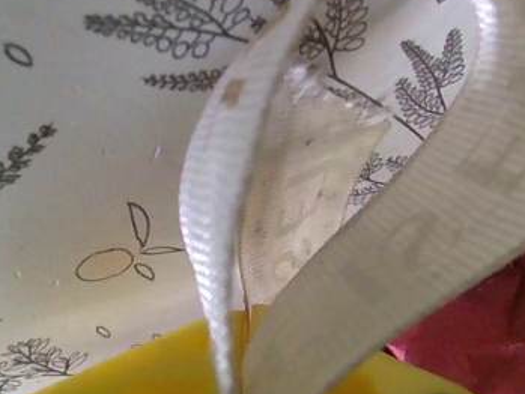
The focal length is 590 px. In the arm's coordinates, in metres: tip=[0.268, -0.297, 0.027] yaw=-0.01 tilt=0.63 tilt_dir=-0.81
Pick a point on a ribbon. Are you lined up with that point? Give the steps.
Ribbon: at (498, 137)
Where the gripper would land if lowered vertically: (211, 276)
Offset right in the picture ≈ 0.027 m
Offset up in the picture ≈ 0.044 m
Picture right, in the arm's axes = (cos(yaw), sin(yaw)) = (cos(-0.01), sin(-0.01)) = (1.000, -0.010)
Picture up, in the arm's axes = (-sin(yaw), cos(yaw)) = (0.010, 1.000)
Move = offset right × picture right + offset up × picture up = 0.027 × (1.000, -0.010) + 0.044 × (0.010, 1.000) = (0.027, 0.044) m
Goal = tip + move = (0.268, -0.297) + (0.027, 0.044) = (0.295, -0.253) m
Length of the move = √(0.027² + 0.044²) = 0.052 m
Lined up (within 0.02 m)? 0.052 ≥ 0.02, so no
